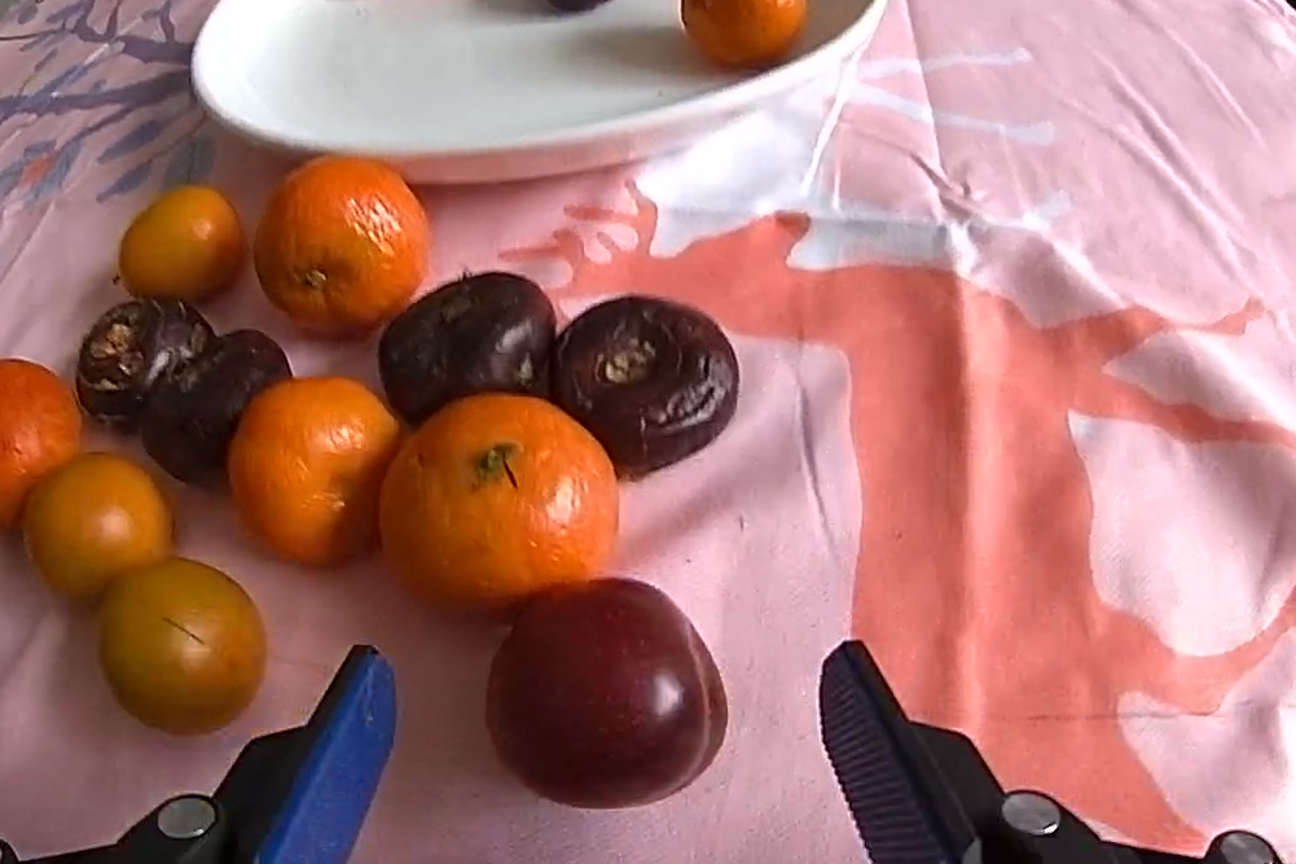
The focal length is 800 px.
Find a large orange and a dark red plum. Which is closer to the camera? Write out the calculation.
Large orange: pixel (7, 438), depth ≈ 15.7 cm
Dark red plum: pixel (606, 694), depth ≈ 11.4 cm
Depths: 11.4 < 15.7
Answer: dark red plum
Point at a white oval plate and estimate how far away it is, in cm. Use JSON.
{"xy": [364, 87], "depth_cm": 25.4}
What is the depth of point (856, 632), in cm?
14.9
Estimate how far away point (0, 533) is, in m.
0.179
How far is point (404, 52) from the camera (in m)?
0.264
